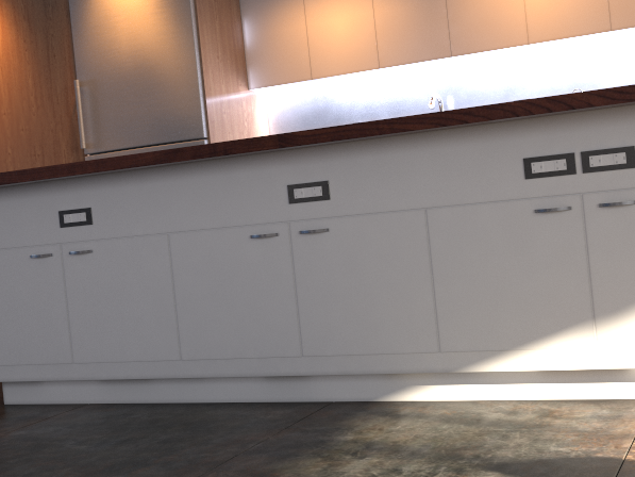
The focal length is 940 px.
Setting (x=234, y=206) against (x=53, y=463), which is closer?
(x=53, y=463)

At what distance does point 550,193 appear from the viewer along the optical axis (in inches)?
116

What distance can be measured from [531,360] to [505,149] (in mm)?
681

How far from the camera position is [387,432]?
286 cm

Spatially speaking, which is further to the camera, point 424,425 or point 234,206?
point 234,206

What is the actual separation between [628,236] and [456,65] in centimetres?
335

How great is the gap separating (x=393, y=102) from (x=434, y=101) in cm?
48

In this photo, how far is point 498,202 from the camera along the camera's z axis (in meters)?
3.01

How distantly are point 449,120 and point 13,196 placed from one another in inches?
75.7

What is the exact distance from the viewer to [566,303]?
116 inches

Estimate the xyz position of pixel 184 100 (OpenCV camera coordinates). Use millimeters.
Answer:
(-836, -869, 5949)

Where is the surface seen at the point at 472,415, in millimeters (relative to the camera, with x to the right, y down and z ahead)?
(488, 555, 2952)

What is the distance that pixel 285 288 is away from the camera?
11.1 feet

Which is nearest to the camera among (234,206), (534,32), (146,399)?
(234,206)

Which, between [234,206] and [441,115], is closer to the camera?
[441,115]

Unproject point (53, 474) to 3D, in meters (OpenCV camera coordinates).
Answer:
(-0.77, 0.69, 2.81)

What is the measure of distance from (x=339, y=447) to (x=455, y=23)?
3653 mm

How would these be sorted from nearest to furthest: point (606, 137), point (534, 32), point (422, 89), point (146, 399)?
point (606, 137) → point (146, 399) → point (534, 32) → point (422, 89)

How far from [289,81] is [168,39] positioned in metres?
0.85

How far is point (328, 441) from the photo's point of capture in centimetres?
284

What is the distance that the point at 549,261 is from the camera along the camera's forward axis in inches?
116

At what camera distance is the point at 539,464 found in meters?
2.36

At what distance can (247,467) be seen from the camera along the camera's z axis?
8.67 ft
